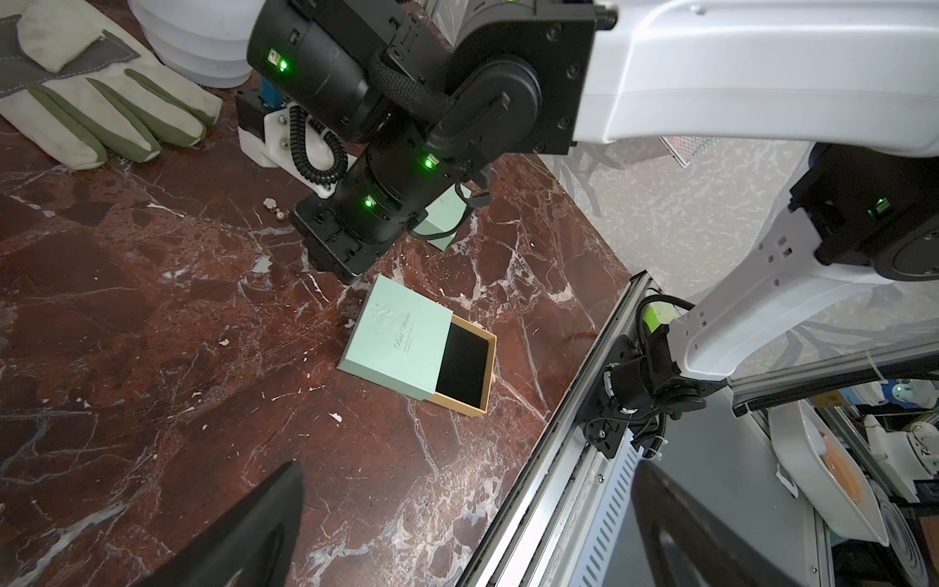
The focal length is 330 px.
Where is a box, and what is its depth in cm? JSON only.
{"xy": [415, 349], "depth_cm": 33.4}
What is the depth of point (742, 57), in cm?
14.3
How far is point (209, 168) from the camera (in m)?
0.34
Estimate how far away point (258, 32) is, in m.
0.15
